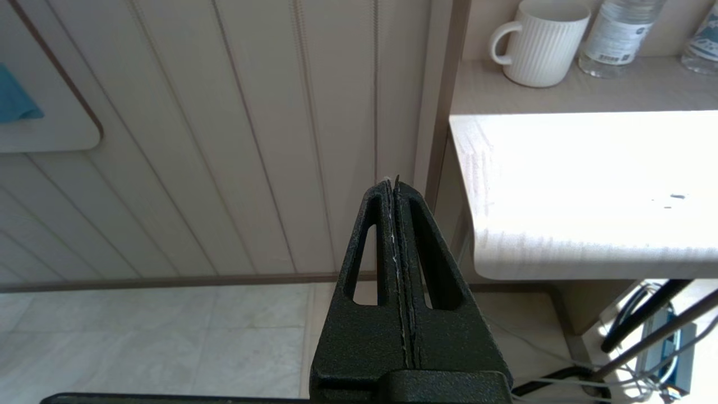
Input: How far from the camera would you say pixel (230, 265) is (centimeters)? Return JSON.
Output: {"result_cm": 104.1}
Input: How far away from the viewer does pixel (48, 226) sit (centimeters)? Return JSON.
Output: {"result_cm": 92.5}
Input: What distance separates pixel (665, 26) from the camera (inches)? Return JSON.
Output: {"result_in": 21.2}
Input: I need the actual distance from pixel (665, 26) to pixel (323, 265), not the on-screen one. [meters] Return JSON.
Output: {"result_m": 0.860}
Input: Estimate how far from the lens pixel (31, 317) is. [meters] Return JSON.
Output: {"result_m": 1.122}
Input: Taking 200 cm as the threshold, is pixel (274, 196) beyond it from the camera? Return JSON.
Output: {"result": false}
